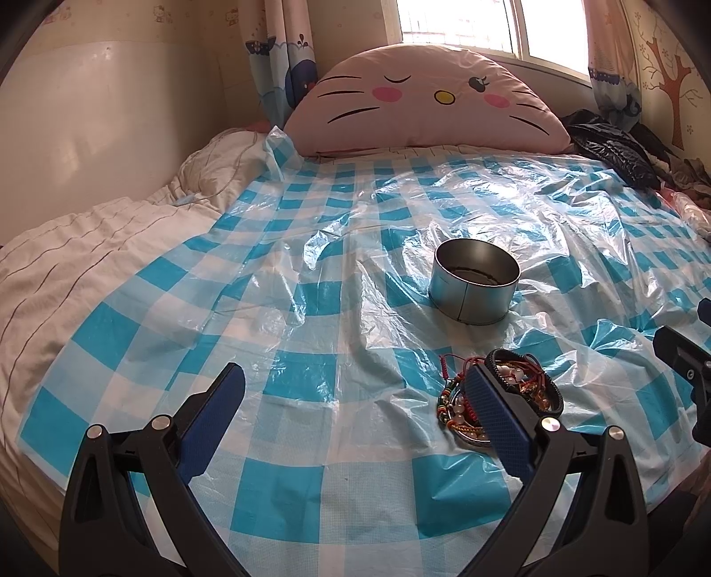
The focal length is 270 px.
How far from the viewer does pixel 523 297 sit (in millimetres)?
280

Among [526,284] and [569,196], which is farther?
[569,196]

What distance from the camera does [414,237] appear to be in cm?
38.6

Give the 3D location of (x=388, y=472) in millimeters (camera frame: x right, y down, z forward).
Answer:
(21, 112, 140)

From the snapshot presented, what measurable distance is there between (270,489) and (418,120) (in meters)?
0.982

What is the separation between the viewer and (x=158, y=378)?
176mm

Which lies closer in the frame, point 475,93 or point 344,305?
point 344,305

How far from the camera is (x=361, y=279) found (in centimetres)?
31.8

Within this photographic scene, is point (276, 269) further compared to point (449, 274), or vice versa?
point (276, 269)

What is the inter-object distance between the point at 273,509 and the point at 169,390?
0.397 feet

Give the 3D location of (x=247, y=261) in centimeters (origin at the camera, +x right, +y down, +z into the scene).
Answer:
(-14.8, -3.9, 36.3)

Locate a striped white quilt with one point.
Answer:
[66, 266]

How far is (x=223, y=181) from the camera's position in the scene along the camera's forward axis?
0.601 metres

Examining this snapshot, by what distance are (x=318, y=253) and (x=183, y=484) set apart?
35.6 cm

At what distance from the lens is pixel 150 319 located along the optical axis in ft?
0.683

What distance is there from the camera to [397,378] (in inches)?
7.84

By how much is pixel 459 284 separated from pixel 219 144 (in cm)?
81.9

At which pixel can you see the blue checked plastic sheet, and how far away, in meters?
(311, 377), 0.220 meters

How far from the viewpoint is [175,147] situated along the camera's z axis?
0.685 meters

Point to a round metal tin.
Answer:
(473,288)

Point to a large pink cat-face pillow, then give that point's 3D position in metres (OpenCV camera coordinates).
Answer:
(426, 106), at (0.246, -0.611, 0.744)
